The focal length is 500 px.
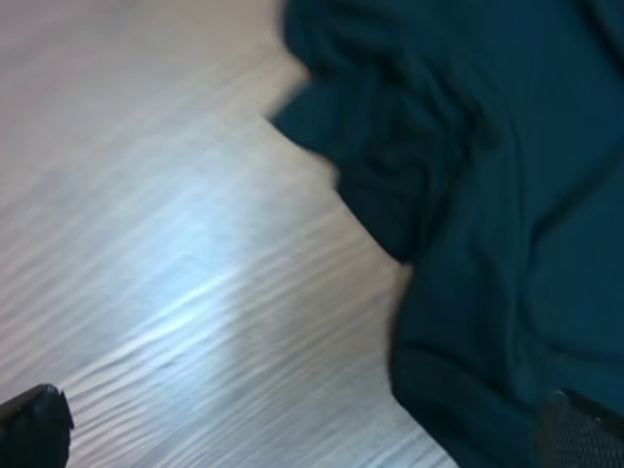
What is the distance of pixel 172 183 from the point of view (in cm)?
34.4

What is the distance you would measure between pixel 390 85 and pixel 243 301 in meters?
0.182

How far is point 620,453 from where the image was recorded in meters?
0.072

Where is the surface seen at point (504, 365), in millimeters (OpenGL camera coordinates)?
(131, -90, -346)

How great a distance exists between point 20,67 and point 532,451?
0.440m

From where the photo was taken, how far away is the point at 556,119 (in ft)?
1.221

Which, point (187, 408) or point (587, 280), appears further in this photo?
point (587, 280)

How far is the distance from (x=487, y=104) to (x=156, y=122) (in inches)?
8.81

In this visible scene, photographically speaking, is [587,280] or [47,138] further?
[587,280]

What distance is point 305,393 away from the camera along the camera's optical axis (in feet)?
1.135

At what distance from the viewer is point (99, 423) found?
1.081 ft

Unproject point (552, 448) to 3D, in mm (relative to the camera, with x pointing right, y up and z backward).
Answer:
(43, -39, -91)

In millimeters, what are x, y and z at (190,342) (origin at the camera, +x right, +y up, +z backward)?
(-83, -73, -340)

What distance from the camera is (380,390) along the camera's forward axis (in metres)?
0.352

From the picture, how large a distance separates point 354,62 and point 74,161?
206mm

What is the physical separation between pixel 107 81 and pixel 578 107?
342 millimetres

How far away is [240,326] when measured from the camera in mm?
344

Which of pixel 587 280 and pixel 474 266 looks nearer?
pixel 474 266

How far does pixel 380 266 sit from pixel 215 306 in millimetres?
119

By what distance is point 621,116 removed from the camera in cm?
37.9

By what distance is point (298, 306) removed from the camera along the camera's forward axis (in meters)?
0.349
